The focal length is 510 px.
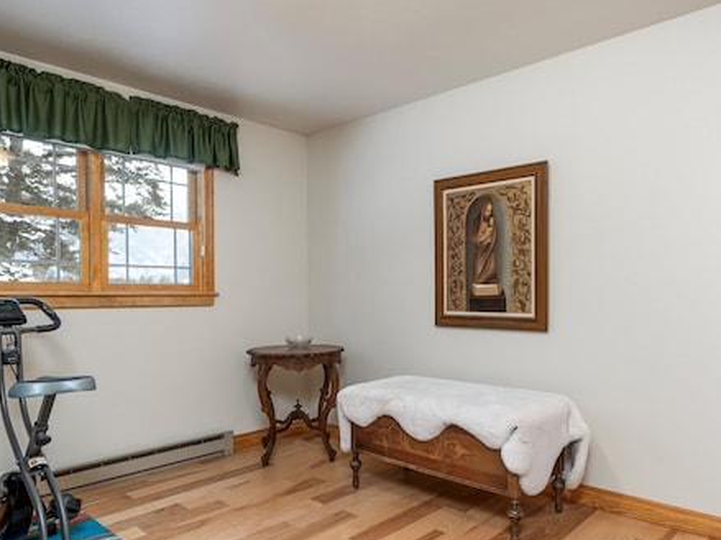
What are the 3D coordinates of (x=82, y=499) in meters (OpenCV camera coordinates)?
(-1.58, 1.33, 3.06)

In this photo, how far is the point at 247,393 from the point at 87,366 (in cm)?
114

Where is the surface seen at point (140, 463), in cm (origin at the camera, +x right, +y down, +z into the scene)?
(-140, 125, 339)

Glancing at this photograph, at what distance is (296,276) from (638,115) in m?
2.88

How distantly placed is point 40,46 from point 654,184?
336cm

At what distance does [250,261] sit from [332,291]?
0.69 metres

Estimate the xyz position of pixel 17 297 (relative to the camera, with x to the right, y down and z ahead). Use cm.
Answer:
(-185, 16, 299)

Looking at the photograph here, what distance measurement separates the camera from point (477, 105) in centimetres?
331

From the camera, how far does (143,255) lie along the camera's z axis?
368 cm

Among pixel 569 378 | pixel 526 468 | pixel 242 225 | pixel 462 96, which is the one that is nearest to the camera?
pixel 526 468

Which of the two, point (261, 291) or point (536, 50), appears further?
point (261, 291)

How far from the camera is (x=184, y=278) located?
3.87 m

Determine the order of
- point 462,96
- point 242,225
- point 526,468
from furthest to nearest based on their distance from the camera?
point 242,225, point 462,96, point 526,468

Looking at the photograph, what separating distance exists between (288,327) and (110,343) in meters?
1.38

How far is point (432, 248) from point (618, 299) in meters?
1.32

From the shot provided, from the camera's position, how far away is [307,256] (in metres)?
4.56

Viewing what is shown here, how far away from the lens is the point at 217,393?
390cm

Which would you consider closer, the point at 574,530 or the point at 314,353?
the point at 574,530

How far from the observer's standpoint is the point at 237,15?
8.59 ft

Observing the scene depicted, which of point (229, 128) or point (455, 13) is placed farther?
point (229, 128)

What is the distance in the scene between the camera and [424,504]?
2768 mm

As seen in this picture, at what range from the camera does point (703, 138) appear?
235 centimetres

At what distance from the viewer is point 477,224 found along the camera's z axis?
324cm
